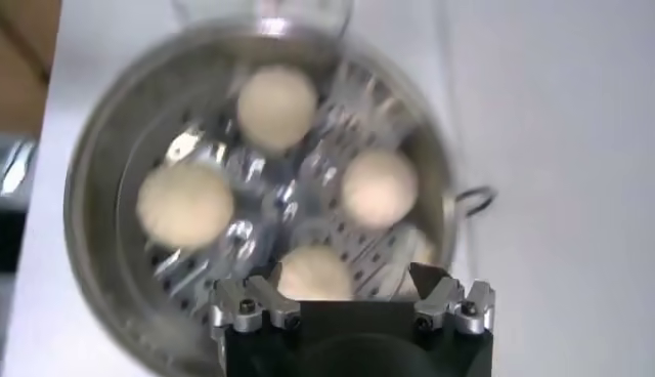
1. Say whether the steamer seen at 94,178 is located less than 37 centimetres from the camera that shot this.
Yes
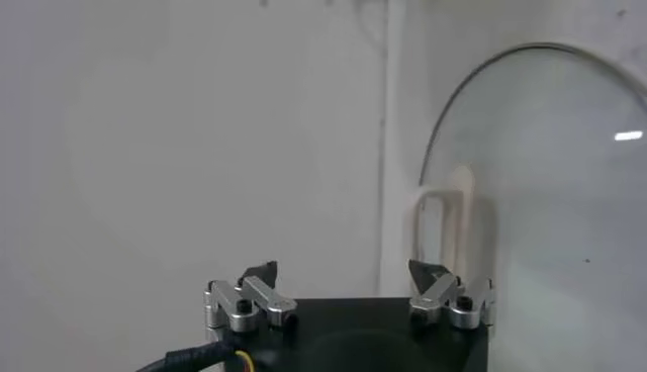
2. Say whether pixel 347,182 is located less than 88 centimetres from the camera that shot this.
Yes
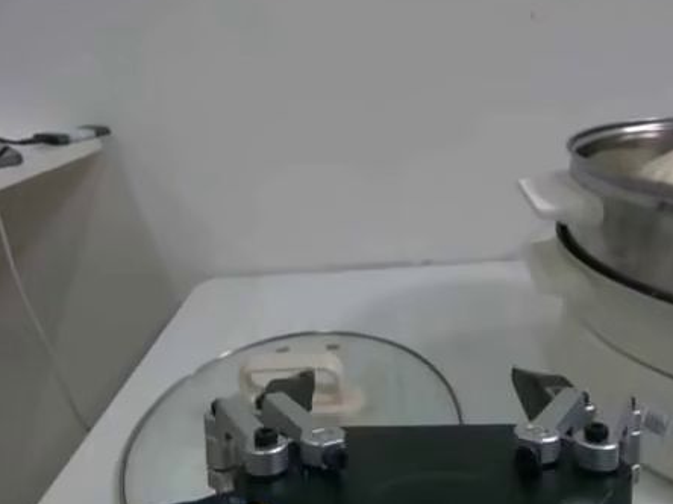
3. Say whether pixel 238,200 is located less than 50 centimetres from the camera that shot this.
No
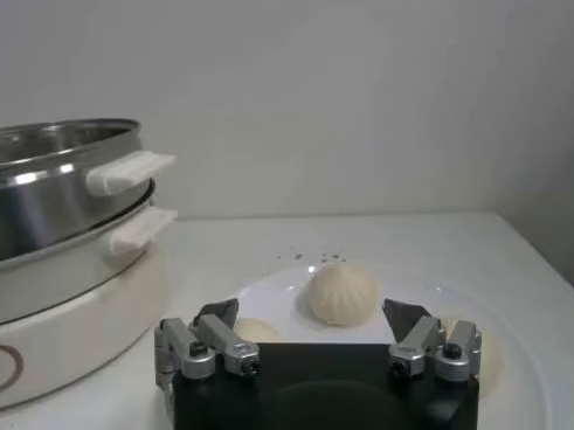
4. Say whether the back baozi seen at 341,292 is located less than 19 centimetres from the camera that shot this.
No
